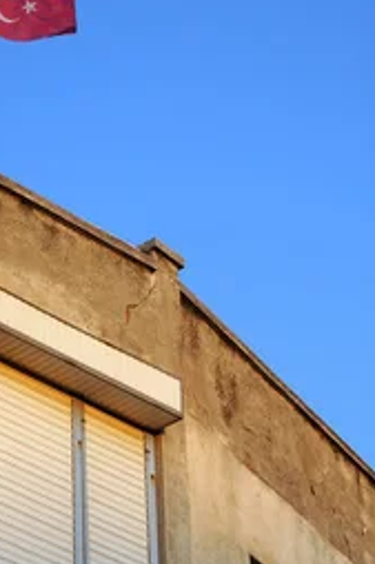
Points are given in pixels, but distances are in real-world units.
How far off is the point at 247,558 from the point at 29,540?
249cm

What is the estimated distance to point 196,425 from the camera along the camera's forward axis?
1777cm

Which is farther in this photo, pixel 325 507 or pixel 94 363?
pixel 325 507

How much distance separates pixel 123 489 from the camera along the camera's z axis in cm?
1689

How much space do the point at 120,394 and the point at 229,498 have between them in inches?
60.3

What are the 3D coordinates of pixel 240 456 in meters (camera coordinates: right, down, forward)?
(0.41, 1.34, 18.40)

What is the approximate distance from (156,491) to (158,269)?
5.81 ft

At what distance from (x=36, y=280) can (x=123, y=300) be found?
90 cm

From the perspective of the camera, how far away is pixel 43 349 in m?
16.4

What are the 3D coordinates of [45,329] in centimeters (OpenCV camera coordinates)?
(-98, 33, 1643)

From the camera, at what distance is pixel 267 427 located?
1902 centimetres

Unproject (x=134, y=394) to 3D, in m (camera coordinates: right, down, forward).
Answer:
(-0.38, 0.80, 16.93)

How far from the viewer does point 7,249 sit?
16.7m

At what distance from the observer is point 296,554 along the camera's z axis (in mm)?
18807

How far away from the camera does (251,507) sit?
18.3m

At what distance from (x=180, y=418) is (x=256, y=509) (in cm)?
132

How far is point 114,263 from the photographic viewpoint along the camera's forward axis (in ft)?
57.5

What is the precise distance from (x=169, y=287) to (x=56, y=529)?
8.21 ft

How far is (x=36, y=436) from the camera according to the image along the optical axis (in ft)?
53.9
